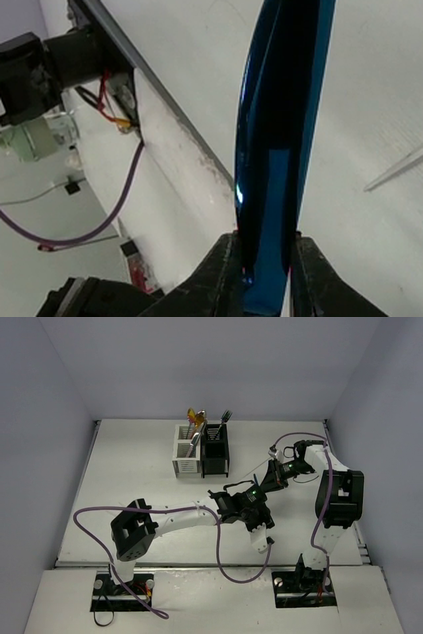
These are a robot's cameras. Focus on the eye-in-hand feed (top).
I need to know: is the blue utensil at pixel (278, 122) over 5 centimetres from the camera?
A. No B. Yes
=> B. Yes
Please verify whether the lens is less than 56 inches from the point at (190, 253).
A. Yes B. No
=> A. Yes
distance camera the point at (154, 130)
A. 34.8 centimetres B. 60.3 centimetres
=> B. 60.3 centimetres
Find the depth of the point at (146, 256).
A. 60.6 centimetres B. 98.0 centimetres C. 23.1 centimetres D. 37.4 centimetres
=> B. 98.0 centimetres
